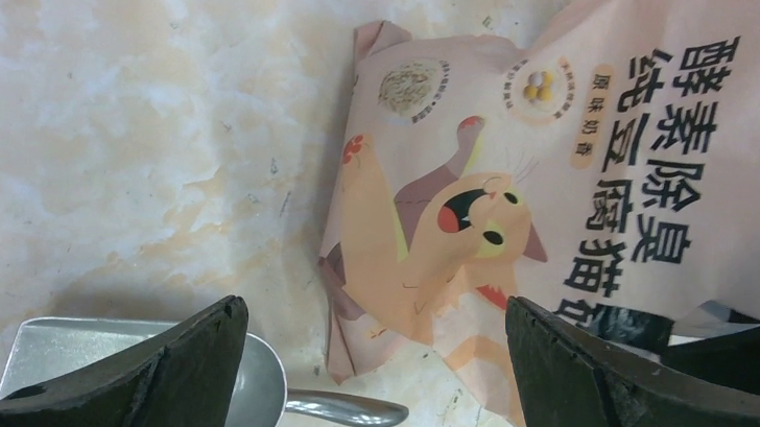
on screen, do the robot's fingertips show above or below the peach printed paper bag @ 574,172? Below.
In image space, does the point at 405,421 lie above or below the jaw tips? Below.
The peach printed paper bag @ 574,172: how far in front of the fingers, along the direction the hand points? 8.4cm.
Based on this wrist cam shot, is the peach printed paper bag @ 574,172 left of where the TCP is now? no
